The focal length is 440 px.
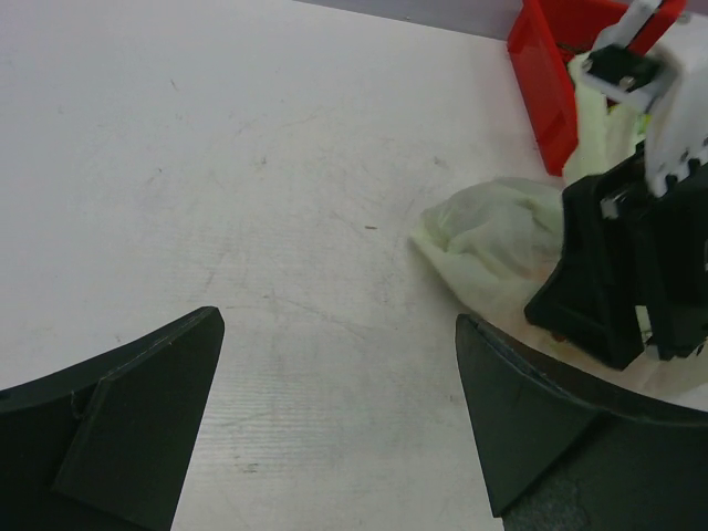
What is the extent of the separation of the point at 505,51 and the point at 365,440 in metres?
0.575

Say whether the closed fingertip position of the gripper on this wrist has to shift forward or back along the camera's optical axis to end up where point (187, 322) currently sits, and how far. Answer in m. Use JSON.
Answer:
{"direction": "back", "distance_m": 0.022}

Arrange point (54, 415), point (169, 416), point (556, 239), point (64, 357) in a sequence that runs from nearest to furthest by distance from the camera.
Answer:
1. point (54, 415)
2. point (169, 416)
3. point (64, 357)
4. point (556, 239)

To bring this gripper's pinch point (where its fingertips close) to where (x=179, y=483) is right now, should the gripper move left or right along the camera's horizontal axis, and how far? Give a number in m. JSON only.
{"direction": "left", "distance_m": 0.042}

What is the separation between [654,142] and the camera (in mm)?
182

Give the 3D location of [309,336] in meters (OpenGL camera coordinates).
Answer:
(-0.034, -0.053, -0.352)

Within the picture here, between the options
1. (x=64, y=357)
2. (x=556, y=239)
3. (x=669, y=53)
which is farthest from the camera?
(x=556, y=239)

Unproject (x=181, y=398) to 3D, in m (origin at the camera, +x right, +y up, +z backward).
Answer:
(-0.046, -0.035, -0.118)

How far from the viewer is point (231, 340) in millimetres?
336

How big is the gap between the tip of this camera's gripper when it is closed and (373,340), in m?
0.220

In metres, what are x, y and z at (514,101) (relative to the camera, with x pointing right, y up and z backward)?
(0.215, 0.223, -0.569)

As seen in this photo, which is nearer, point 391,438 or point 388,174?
point 391,438

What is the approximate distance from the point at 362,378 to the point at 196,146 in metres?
0.268

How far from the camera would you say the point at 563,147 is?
0.481m

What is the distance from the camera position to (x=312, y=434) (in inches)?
12.50

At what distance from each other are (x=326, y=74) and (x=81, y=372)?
491 mm

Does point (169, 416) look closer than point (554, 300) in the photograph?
Yes

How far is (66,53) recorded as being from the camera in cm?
43.3

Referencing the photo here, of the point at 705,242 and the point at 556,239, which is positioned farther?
the point at 556,239

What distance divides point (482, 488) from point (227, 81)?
0.459 m

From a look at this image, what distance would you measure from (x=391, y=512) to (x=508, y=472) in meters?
0.240

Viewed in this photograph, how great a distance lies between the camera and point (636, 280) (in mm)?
212

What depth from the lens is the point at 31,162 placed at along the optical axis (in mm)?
368

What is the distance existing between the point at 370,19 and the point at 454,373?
0.482 meters

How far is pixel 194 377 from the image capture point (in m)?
0.127

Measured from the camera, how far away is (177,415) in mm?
115

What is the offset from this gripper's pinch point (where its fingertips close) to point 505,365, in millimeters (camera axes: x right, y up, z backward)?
(41, -5, 48)
